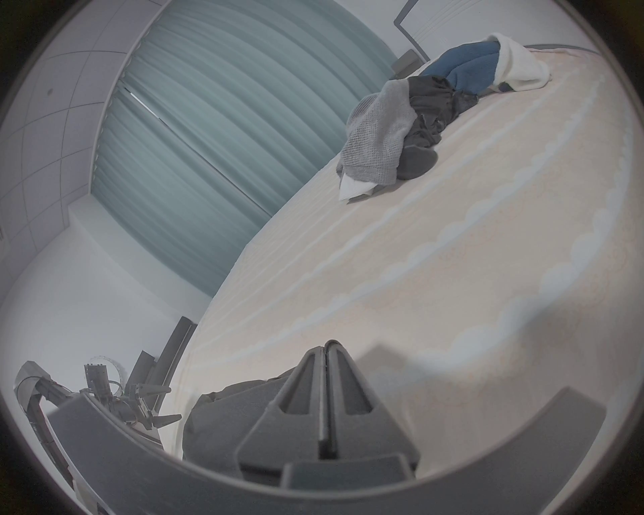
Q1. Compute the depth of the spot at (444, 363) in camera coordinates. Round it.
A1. 7 cm

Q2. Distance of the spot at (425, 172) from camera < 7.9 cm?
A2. no

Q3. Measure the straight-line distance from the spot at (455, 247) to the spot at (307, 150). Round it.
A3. 141 cm

